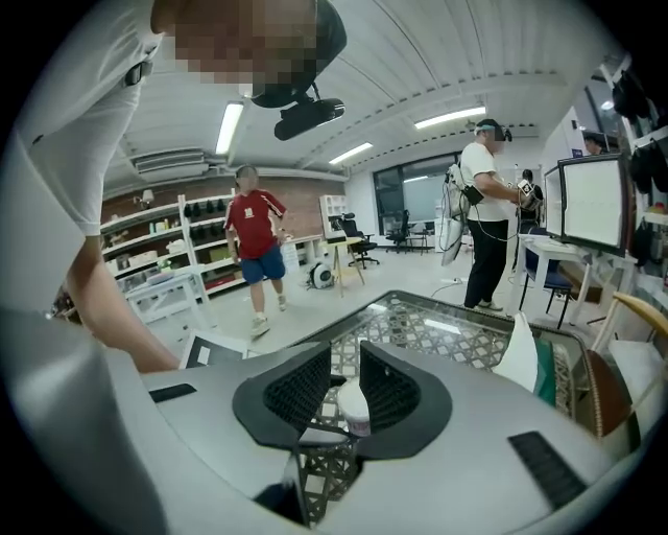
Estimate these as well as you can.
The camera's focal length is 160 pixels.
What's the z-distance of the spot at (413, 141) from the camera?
3.24 metres
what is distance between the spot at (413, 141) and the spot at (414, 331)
4.76 metres
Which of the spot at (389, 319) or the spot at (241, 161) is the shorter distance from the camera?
the spot at (389, 319)
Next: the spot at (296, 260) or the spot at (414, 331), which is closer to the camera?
the spot at (414, 331)
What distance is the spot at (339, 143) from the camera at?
2.90 metres
